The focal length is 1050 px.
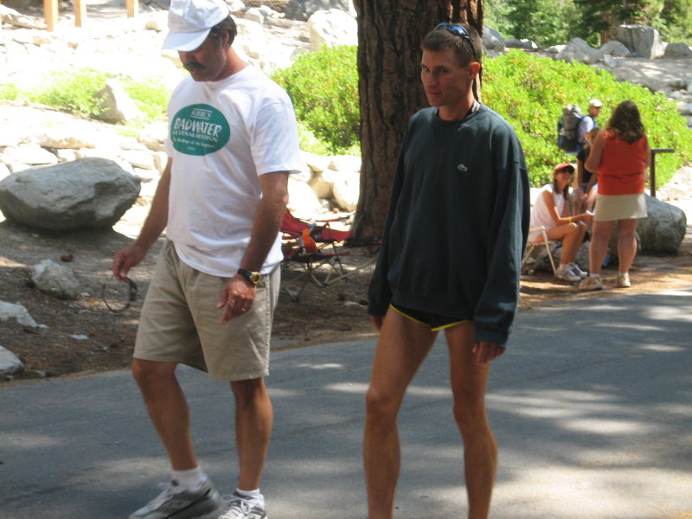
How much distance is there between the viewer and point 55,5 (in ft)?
82.4

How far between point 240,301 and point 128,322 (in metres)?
4.36

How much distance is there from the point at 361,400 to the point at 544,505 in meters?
1.80

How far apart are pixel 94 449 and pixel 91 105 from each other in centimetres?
1179

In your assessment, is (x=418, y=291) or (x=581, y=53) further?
(x=581, y=53)

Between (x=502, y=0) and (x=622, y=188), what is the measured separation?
1212 inches

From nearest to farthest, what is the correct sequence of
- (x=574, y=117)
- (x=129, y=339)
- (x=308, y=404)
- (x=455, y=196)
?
(x=455, y=196) < (x=308, y=404) < (x=129, y=339) < (x=574, y=117)

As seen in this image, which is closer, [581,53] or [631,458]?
[631,458]

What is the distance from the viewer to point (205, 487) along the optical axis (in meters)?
4.02

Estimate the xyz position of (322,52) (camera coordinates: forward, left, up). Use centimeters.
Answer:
(1933, 44, 380)

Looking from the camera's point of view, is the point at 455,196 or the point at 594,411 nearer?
the point at 455,196

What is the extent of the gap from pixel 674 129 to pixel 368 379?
15.0 meters

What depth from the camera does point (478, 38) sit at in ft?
12.0

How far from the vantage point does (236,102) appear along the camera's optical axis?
3.79 meters

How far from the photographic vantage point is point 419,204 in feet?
11.7

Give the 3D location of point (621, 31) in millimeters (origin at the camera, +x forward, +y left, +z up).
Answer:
(32438, -8490, 7024)

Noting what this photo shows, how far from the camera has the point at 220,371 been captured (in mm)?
3846

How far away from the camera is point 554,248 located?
1111cm

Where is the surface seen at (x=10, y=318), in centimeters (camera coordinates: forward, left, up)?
(736, 234, -41)

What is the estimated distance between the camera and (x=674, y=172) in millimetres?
18750

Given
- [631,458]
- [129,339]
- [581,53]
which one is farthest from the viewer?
[581,53]

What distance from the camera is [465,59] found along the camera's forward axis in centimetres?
353

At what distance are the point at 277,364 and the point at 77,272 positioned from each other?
2675 mm
